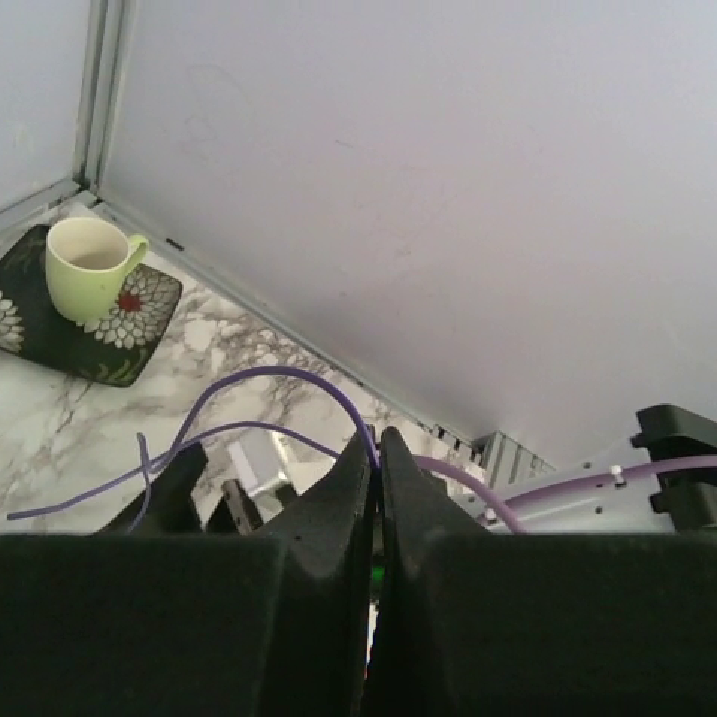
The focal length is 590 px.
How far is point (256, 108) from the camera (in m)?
0.724
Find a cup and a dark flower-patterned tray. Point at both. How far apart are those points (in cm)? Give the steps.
Cup: pixel (91, 257), depth ≈ 66.7 cm
Dark flower-patterned tray: pixel (8, 312), depth ≈ 65.2 cm
Difference across the image ≈ 10.9 cm
Depth difference = 66.7 - 65.2 = 1.5 cm
Total distance = √(difference across the image² + depth difference²) = √(10.9² + 1.5²) = 11.0 cm
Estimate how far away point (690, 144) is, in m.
0.582
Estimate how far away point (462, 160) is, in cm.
67.3
